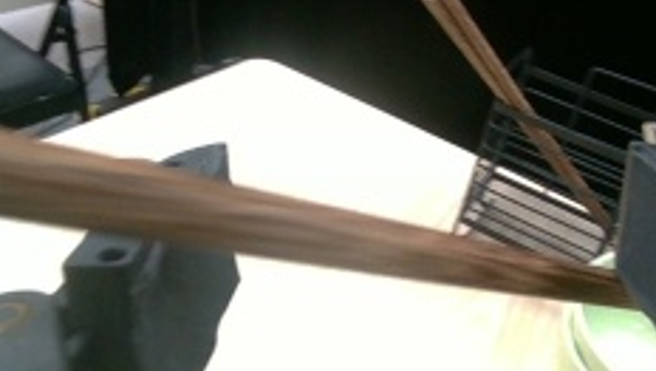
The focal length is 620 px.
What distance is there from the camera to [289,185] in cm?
50.8

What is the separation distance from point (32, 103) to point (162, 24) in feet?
2.164

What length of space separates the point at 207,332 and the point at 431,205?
17.36 inches

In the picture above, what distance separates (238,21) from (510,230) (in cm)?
119.4

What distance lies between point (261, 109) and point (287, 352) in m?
0.287

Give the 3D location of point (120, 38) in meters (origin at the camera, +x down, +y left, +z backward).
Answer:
(-0.368, 0.516, -1.542)

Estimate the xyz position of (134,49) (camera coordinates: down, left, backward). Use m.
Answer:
(-0.351, 0.495, -1.590)

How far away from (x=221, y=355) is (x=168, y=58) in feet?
4.592

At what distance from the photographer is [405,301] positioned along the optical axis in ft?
1.390

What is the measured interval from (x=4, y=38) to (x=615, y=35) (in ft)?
3.501

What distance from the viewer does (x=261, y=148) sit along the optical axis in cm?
54.5

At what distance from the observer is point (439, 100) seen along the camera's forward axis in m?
1.273

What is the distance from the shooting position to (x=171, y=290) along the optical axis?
77 mm

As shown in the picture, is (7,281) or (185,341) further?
(7,281)

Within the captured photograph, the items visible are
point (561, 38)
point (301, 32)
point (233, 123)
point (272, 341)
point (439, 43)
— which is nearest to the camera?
point (272, 341)

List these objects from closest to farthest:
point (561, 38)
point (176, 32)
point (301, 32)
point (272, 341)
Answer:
1. point (272, 341)
2. point (561, 38)
3. point (301, 32)
4. point (176, 32)

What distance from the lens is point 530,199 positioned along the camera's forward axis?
537 millimetres

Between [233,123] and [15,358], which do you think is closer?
[15,358]

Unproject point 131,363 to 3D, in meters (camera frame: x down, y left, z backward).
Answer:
(0.020, 0.022, -0.073)

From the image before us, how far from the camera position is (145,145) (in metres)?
0.522

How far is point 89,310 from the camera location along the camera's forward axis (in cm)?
7.1

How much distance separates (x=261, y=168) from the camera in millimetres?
522

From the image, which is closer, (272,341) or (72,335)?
(72,335)
